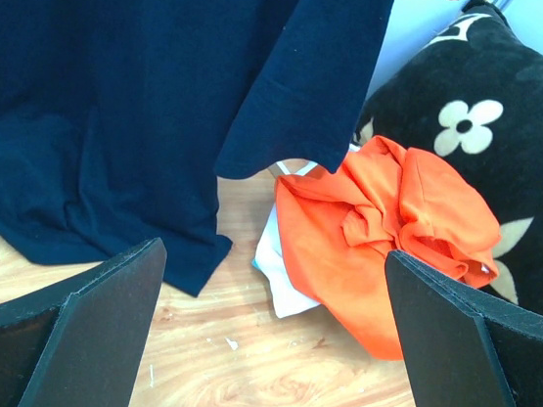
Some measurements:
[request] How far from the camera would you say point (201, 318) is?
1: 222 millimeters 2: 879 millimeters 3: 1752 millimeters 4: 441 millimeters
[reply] 4: 441 millimeters
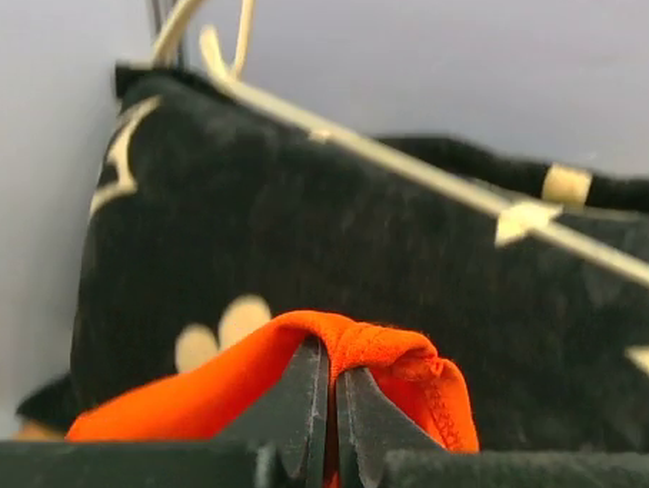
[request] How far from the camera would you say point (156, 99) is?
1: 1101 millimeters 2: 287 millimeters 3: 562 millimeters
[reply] 3: 562 millimeters
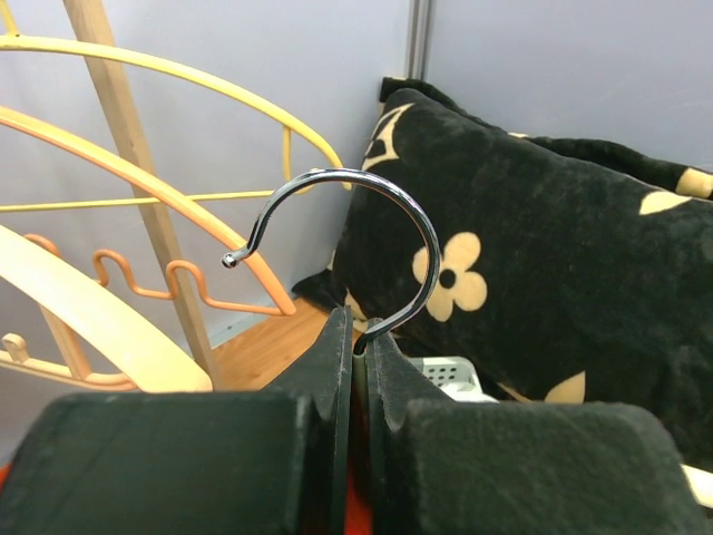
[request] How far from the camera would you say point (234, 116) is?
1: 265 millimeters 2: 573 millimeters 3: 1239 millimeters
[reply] 2: 573 millimeters
